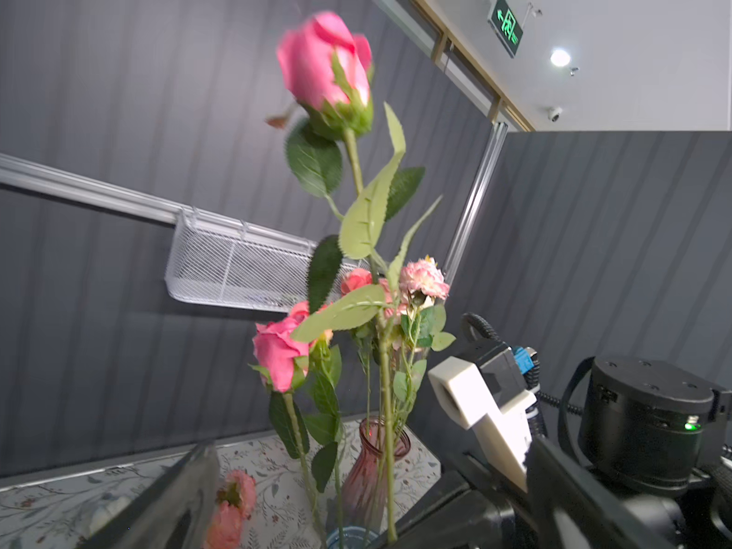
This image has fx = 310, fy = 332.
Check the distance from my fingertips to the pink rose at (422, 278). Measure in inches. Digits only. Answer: 14
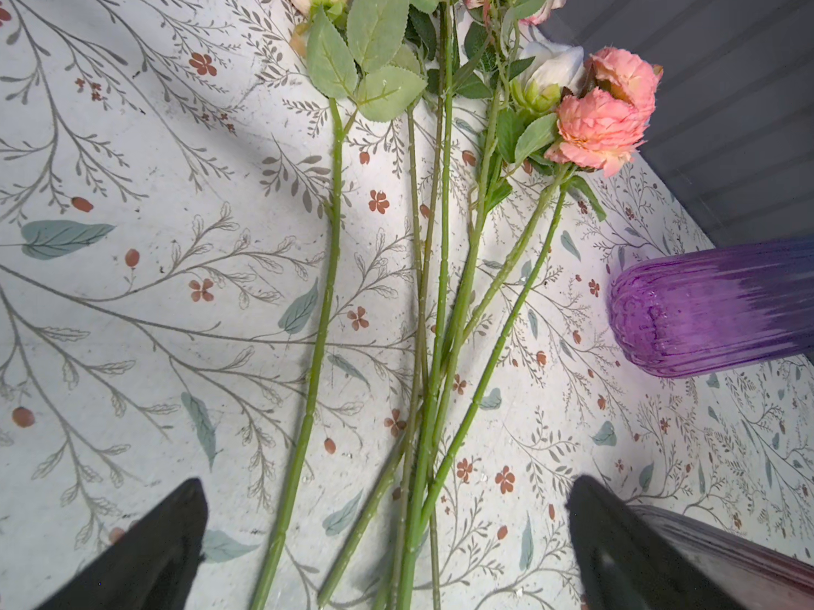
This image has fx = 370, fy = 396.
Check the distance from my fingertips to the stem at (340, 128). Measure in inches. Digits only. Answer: 9
